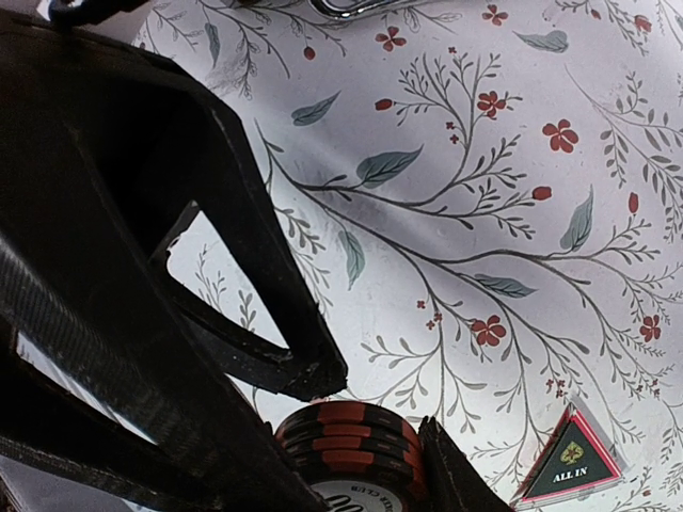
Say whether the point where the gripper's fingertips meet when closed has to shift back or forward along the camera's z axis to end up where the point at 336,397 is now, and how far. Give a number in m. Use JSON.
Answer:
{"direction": "forward", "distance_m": 0.080}

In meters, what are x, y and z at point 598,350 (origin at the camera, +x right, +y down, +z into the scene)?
(0.121, 0.046, 0.140)

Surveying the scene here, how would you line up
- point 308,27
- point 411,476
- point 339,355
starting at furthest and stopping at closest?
point 308,27
point 339,355
point 411,476

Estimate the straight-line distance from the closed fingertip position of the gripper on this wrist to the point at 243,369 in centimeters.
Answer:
3.5

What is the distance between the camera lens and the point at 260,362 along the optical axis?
0.089 m

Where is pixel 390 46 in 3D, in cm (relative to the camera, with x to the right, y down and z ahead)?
(2.3, -10.1, 15.6)

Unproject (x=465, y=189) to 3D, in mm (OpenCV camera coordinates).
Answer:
(54, -29, 153)

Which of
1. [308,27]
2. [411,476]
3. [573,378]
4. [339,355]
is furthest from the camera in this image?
[308,27]

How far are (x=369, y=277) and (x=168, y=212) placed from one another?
0.334 feet

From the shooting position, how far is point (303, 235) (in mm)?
173

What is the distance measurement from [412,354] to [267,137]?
0.418ft

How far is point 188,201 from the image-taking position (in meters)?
0.082

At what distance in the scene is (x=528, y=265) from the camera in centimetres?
14.8

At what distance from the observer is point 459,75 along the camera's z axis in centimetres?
14.9

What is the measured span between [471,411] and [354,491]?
111 mm

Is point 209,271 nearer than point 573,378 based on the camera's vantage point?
No

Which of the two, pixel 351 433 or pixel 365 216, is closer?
pixel 351 433

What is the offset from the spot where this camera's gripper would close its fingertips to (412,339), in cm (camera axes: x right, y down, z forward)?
(3.1, -1.3, 6.9)

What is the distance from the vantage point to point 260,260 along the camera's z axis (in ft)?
0.273

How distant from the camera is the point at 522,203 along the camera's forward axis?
147mm

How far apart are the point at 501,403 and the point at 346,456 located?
0.119 m

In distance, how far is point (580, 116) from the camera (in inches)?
5.36

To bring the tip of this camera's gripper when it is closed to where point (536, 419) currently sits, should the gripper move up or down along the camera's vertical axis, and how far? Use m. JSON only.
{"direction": "down", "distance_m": 0.029}

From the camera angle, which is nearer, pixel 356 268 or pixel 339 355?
pixel 339 355

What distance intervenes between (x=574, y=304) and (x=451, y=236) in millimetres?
67

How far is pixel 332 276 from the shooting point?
0.170 meters

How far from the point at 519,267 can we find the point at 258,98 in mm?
152
